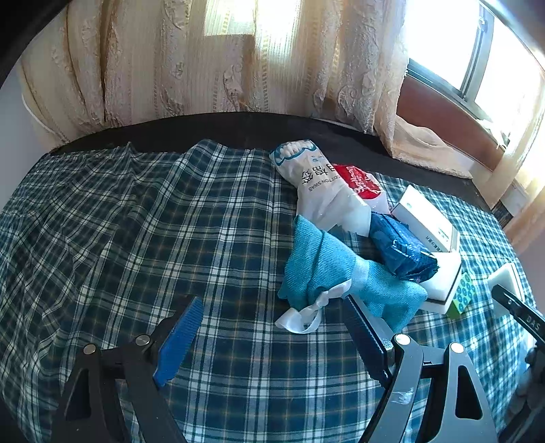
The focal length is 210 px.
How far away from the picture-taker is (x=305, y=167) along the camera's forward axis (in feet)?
0.606

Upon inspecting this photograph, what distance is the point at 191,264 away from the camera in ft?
0.508

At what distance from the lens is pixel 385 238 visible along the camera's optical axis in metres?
0.149

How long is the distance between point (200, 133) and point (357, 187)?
238 millimetres

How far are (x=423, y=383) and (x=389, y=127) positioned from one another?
0.343m

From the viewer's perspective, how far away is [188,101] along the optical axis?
0.293 m

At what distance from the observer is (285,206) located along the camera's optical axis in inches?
8.06

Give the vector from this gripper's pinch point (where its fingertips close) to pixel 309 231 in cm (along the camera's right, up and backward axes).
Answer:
(2.3, 4.0, 0.0)

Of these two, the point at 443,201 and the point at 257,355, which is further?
the point at 443,201

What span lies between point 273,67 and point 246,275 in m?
0.286

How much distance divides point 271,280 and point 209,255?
0.175 ft

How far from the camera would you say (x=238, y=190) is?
208 millimetres

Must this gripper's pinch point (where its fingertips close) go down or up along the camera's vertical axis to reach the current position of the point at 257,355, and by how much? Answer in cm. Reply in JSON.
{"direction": "down", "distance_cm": 4.0}

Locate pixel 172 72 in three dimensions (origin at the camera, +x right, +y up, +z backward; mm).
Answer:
(-164, 271, -230)

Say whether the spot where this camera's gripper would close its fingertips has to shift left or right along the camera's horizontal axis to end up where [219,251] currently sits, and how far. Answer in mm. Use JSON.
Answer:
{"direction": "left", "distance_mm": 43}

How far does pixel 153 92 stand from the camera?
0.254 m

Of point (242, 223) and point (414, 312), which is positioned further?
point (242, 223)

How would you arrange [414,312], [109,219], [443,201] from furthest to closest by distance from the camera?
[443,201]
[109,219]
[414,312]

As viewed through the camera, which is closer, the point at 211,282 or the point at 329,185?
the point at 211,282

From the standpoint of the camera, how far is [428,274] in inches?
4.83

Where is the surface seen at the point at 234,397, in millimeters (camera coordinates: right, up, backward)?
(-24, -98, -102)

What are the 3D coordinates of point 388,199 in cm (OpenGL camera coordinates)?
(14.8, 5.1, -24.0)

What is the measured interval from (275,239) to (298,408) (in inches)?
5.31

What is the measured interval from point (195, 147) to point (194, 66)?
177 mm

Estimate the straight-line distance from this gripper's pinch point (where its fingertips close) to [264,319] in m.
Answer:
0.022

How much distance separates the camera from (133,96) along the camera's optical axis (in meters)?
0.253

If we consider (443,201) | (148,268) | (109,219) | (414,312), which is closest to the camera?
(414,312)
